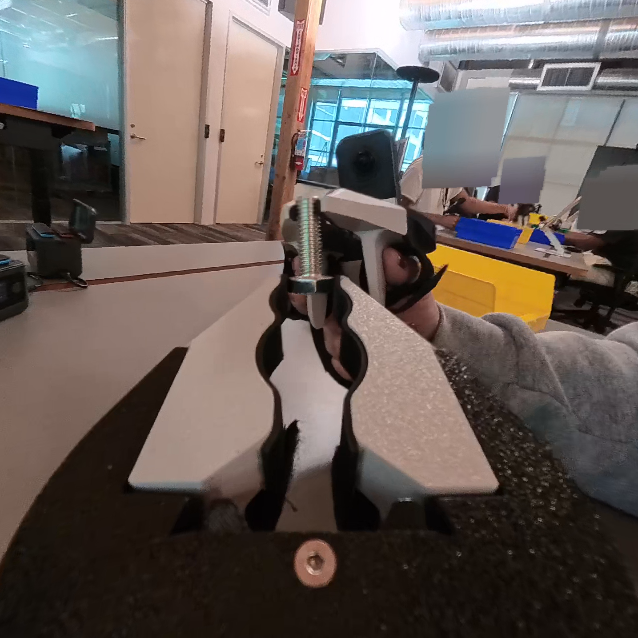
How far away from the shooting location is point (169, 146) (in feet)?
13.186

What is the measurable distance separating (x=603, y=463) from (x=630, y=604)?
253 mm

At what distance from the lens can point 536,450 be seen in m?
0.071

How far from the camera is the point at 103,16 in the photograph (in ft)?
10.342

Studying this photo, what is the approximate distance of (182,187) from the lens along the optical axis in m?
4.316

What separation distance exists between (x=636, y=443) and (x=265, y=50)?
562.8 centimetres

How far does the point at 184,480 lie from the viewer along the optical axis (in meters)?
0.064

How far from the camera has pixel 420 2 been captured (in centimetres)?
419.7

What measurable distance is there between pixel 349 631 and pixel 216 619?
1.6cm

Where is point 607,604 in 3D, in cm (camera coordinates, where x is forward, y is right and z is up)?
(5.1, 3.9, -3.9)

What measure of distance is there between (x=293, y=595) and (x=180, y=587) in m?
0.015

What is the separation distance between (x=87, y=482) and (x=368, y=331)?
7.2 cm

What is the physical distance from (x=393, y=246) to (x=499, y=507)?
5.85 inches

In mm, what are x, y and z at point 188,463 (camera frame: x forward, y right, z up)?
(66, -25, -27)

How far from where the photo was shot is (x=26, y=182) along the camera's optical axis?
316.3 centimetres

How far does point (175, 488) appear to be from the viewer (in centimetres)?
6.3

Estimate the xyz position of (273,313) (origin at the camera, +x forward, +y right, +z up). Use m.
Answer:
(0.109, -0.014, 0.002)

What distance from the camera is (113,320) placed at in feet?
1.209
